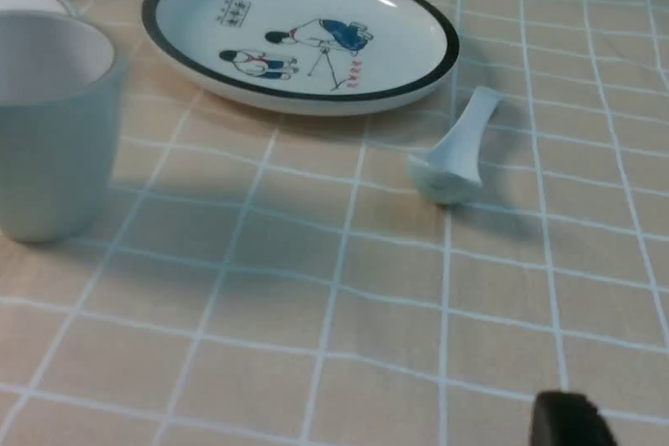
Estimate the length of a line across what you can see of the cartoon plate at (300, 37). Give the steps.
Physical size ≈ 18.4 cm
Endpoints: (142, 17), (457, 57)
Size in pixels = √((457 - 142)² + (57 - 17)²) = 318 px
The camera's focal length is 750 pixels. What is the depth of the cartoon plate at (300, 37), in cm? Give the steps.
Depth = focal length · physical size / size in pixels = 750 · 18.4 / 318 = 43.4 cm
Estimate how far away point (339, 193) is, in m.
0.374
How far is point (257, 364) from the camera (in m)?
0.287
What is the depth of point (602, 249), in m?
0.371
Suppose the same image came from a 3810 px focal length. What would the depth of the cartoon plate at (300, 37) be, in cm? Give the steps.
Depth = focal length · physical size / size in pixels = 3810 · 18.4 / 318 = 220.5 cm
